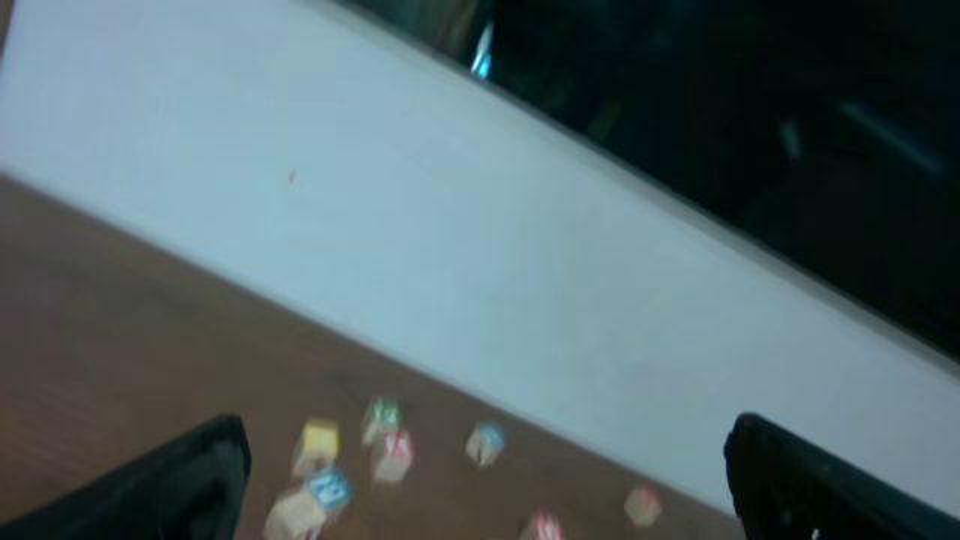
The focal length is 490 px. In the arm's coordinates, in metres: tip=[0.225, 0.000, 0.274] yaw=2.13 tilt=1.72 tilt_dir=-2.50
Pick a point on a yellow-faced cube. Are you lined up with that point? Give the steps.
Yellow-faced cube: at (318, 444)
Spot straight below the gripper: below the image
Offset right in the image ≈ -0.022 m
Offset up in the image ≈ 0.286 m
Image right, in the arm's axes = (cos(yaw), sin(yaw)) = (cos(2.13), sin(2.13)) = (-0.531, 0.848)
Image up, in the arm's axes = (-sin(yaw), cos(yaw)) = (-0.848, -0.531)
Move = offset right × image right + offset up × image up = -0.022 × (-0.531, 0.848) + 0.286 × (-0.848, -0.531) = (-0.231, -0.171) m
Target = tip + move = (0.225, 0.000) + (-0.231, -0.171) = (-0.006, -0.171) m
Distance to move = √((-0.231)² + (-0.171)²) = 0.287 m
Lined up (within 0.02 m)? 0.287 ≥ 0.02, so no
